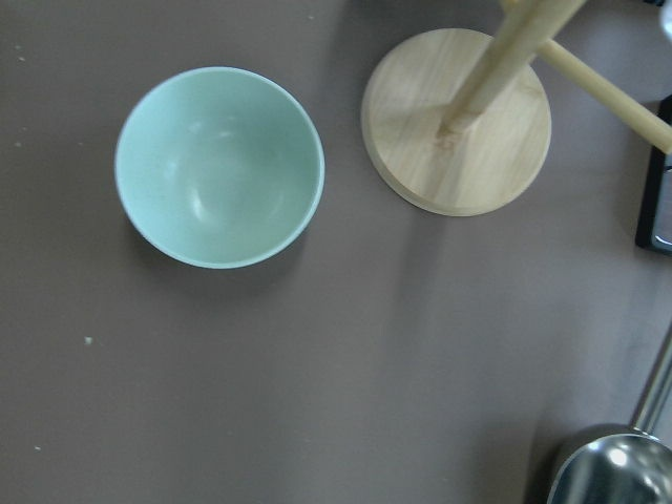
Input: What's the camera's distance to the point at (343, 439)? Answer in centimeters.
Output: 35.6 centimeters.
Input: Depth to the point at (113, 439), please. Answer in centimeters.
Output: 34.8 centimeters.
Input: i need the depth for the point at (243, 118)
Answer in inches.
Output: 14.1 inches.
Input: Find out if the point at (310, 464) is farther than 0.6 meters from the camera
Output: No.
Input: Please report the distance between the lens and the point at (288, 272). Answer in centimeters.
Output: 36.8 centimeters.
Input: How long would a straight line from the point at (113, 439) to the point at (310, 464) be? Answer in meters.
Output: 0.142 meters.
